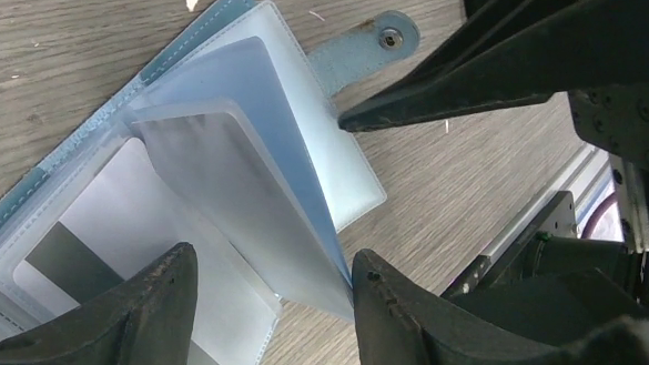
### Relative to the gripper, how far over to the left or right is the shiny metal snap near (388, 38), in cm? No need to be exact.
right by 4 cm

### 10 cm forward along the gripper axis — would that still leave it short of the shiny metal snap near (388, 38)?
no

